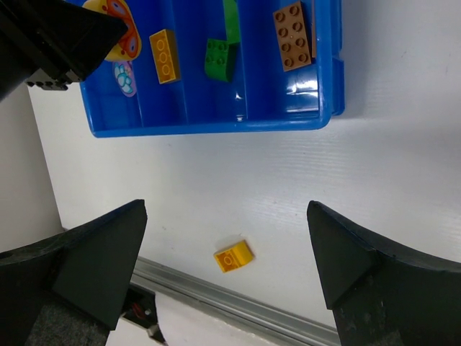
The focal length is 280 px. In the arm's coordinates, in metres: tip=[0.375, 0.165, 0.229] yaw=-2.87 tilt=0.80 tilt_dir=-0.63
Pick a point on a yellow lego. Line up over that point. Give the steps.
Yellow lego: pixel (162, 41)
Where the gripper would land: (332, 146)
Offset right in the picture ≈ -0.219 m
Offset up in the picture ≈ 0.123 m
Picture right, in the arm's axes = (cos(yaw), sin(yaw)) = (cos(-2.87), sin(-2.87)) = (-0.963, -0.268)
Picture up, in the arm's axes = (-sin(yaw), cos(yaw)) = (0.268, -0.963)
Move = offset right × picture right + offset up × picture up = -0.219 × (-0.963, -0.268) + 0.123 × (0.268, -0.963) = (0.244, -0.060) m
New position = tip + move = (0.375, 0.165) + (0.244, -0.060) = (0.619, 0.105) m
Length of the move = √(0.244² + (-0.060)²) = 0.251 m
Lined up before the move (within 0.02 m)? 0.251 ≥ 0.02, so no
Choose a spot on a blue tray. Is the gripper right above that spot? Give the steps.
Blue tray: pixel (264, 99)
Where the gripper would land: (332, 146)
Offset right in the picture ≈ -0.072 m
Offset up in the picture ≈ 0.051 m
Picture right, in the arm's axes = (cos(yaw), sin(yaw)) = (cos(-2.87), sin(-2.87)) = (-0.963, -0.268)
Picture up, in the arm's axes = (-sin(yaw), cos(yaw)) = (0.268, -0.963)
Move = offset right × picture right + offset up × picture up = -0.072 × (-0.963, -0.268) + 0.051 × (0.268, -0.963) = (0.083, -0.030) m
New position = tip + move = (0.375, 0.165) + (0.083, -0.030) = (0.458, 0.135) m
Length of the move = √(0.083² + (-0.030)²) = 0.088 m
Lined up (within 0.02 m)? 0.088 ≥ 0.02, so no
